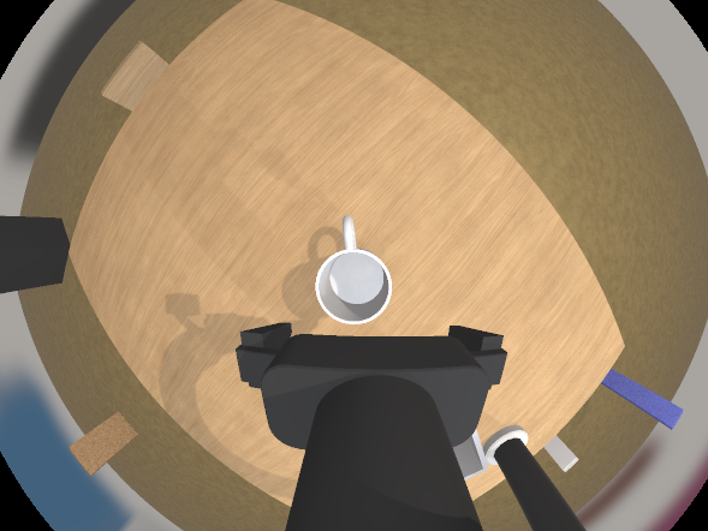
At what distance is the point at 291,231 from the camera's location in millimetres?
318

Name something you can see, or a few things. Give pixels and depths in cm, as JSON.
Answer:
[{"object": "mug", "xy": [354, 282], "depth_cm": 31.4}]

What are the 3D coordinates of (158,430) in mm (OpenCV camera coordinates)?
(-1567, 1303, 1272)

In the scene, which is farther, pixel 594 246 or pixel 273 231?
pixel 594 246

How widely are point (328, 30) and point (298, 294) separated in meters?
0.430

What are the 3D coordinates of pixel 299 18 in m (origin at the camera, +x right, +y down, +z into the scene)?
(-0.101, -0.438, 0.289)

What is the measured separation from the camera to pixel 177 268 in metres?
0.332

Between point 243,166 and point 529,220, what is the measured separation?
1.361 feet

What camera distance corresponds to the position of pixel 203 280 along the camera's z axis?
331mm

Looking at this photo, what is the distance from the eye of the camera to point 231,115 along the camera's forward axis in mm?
310

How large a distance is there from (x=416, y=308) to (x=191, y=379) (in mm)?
392

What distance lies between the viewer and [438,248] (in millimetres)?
309

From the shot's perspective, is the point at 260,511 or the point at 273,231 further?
the point at 260,511

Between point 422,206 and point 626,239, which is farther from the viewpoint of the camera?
point 626,239

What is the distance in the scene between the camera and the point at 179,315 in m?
0.338

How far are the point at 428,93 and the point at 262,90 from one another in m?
0.247

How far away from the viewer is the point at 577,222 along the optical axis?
3.295ft

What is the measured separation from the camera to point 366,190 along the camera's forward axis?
0.309 m
